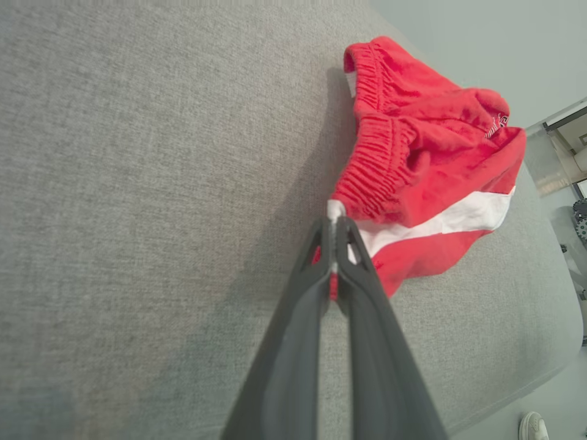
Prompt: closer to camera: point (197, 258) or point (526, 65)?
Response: Point (197, 258)

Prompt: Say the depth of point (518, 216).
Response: 35.8 cm

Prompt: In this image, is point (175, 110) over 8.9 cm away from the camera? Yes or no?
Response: Yes

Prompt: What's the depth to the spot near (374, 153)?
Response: 14.9 cm

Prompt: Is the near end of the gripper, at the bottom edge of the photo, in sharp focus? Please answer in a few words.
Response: No, it is blurred.

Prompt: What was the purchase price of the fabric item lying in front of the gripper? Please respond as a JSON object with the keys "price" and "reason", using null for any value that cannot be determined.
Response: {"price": null, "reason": "The purchase price cannot be determined from the photo."}

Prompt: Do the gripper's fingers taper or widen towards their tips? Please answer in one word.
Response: Taper

